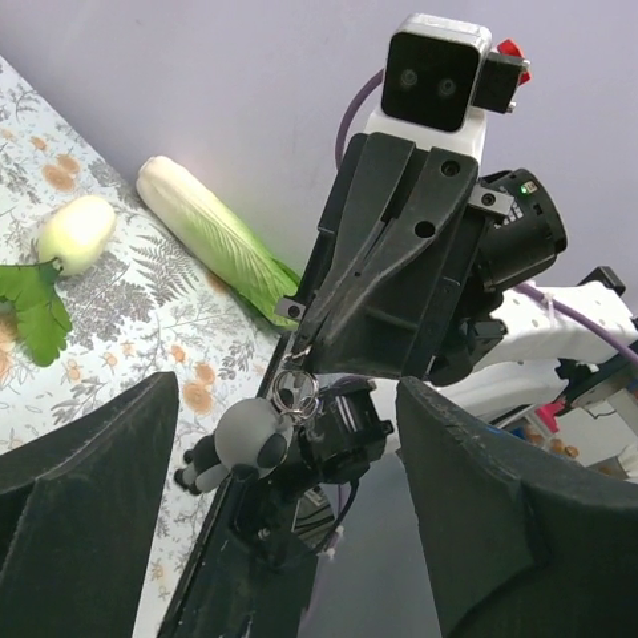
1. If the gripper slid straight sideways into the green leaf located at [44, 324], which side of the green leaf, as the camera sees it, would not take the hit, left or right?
left
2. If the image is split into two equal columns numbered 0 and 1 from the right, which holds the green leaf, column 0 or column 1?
column 1
